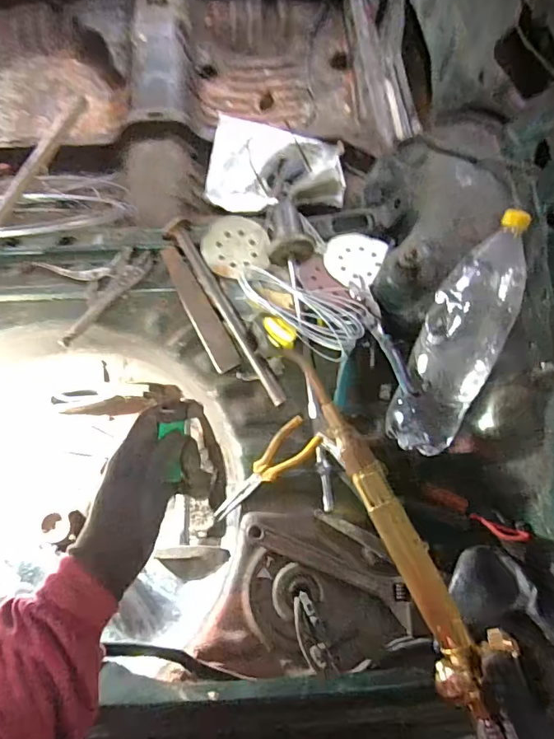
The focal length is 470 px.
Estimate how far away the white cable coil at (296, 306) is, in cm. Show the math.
Opposite edges: (239, 285), (366, 329)
Physical span ≈ 21.7 cm
Apparent span = √((366 - 239)² + (329 - 285)²) = 134 px
Distance = focal length × physical span / apparent span = 470 × 21.7 / 134 = 76.1 cm
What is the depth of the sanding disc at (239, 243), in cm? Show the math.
Opposite edges: (199, 245), (270, 245)
Physical span ≈ 12.4 cm
Apparent span = 270 - 199 = 71 px
Distance = focal length × physical span / apparent span = 470 × 12.4 / 71 = 82.1 cm
